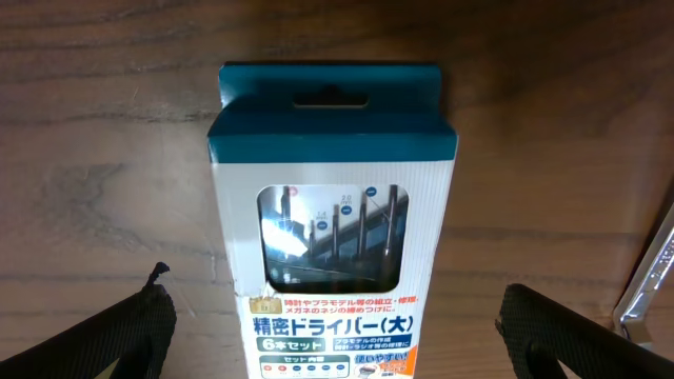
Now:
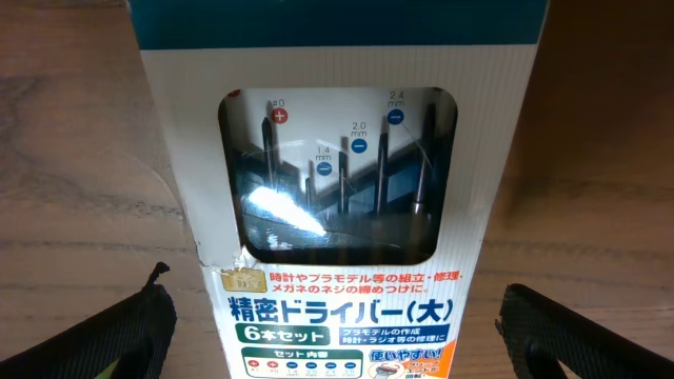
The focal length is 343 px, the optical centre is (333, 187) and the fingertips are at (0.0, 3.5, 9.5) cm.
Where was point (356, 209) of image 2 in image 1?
[344, 253]
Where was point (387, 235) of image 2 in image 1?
[365, 271]
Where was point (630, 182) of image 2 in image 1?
[534, 229]
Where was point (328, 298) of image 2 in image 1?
[325, 317]
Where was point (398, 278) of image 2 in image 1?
[374, 301]
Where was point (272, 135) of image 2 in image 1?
[287, 206]
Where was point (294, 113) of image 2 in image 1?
[302, 189]
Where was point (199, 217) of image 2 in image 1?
[238, 262]
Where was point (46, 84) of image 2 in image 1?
[128, 168]
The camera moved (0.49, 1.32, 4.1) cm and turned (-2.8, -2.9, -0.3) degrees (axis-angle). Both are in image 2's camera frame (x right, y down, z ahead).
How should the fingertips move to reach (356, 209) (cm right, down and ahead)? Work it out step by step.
Match in image 1: (344, 253)
Lens distortion: small
With the camera's turn undone = (344, 253) rotated by (2.8, 2.9, 0.3) degrees = (361, 236)
Disparity in y = 236 - 209 = 27 px
Pixels from centre = 236 - 187 = 49 px
Depth = (focal length * move down - pixels from centre * move ahead) / disparity = (343 * 1.32 - 49 * 4.1) / 27 = (452.76 - 200.9) / 27 = 251.86 / 27 = 9.3 cm
Right of the camera = (x - centre x) * depth / focal length = (356 - 333) * 9.3 / 343 = 0.6 cm
Down from the camera = (y - centre y) * depth / focal length = (209 - 187) * 9.3 / 343 = 0.6 cm
Offset = (right, down, depth) - fingertips = (0.6, 0.6, 9.3) - (0.0, 3.5, 9.5) = (0.6, -2.9, -0.2) cm
Would closing now pinch that exact spot? no
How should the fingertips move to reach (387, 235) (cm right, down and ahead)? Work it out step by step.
Match in image 1: (365, 271)
Lens distortion: small
With the camera's turn undone = (365, 271) rotated by (2.8, 2.9, 0.3) degrees = (382, 254)
Disparity in y = 254 - 235 = 19 px
Pixels from centre = 254 - 187 = 67 px
Depth = (focal length * move down - pixels from centre * move ahead) / disparity = (343 * 1.32 - 67 * 4.1) / 19 = (452.76 - 274.7) / 19 = 178.06 / 19 = 9.4 cm
Right of the camera = (x - centre x) * depth / focal length = (387 - 333) * 9.4 / 343 = 1.5 cm
Down from the camera = (y - centre y) * depth / focal length = (235 - 187) * 9.4 / 343 = 1.3 cm
Offset = (right, down, depth) - fingertips = (1.5, 1.3, 9.4) - (0.0, 3.5, 9.5) = (1.5, -2.2, -0.1) cm
Would closing now pinch that exact spot? no
